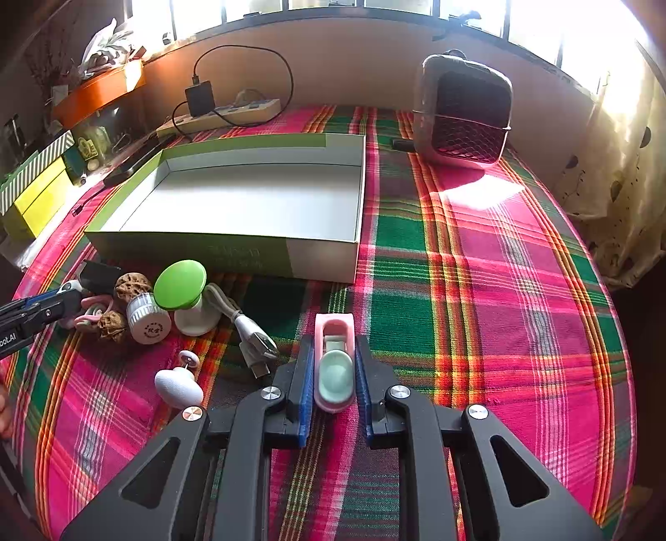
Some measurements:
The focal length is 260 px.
Give me the direct distance from the empty box near column 324, row 260 to the surface at column 247, row 105.
40.2 cm

Give me the direct distance from the surface at column 392, row 494 to the surface at column 218, row 199.
25.1 cm

Give me the direct distance from the surface at column 244, row 77 to the surface at column 465, row 356.
59.2 cm

